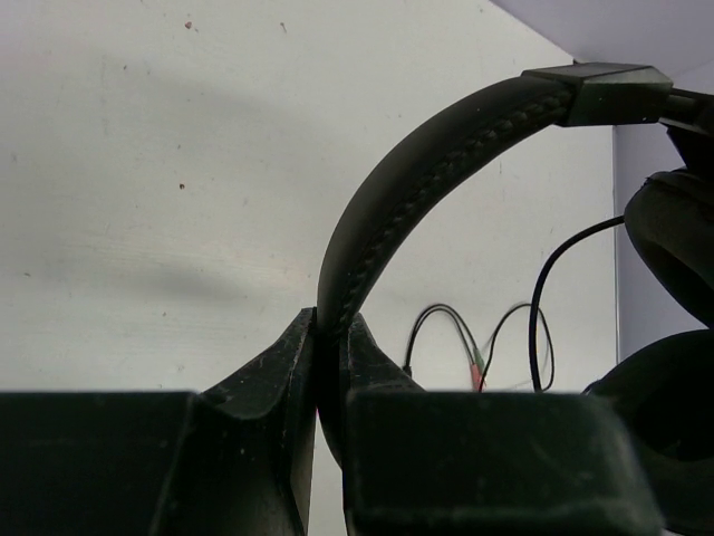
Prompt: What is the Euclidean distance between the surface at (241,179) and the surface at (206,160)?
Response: approx. 1.3 in

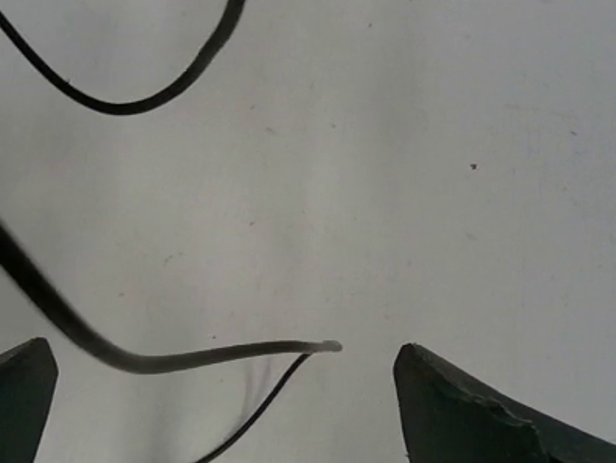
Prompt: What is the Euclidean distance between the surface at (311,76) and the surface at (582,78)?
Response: approx. 9.2 in

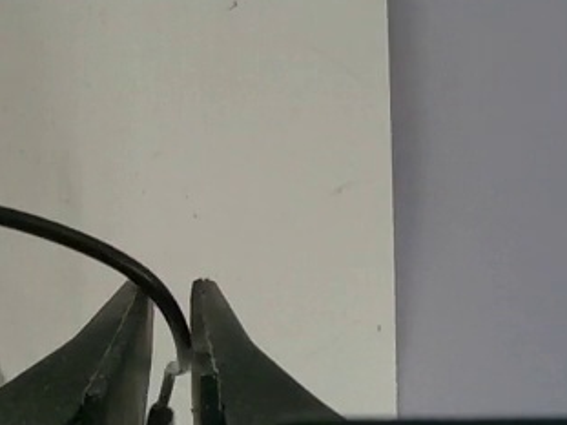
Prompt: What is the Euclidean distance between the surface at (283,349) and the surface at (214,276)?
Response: approx. 3.7 in

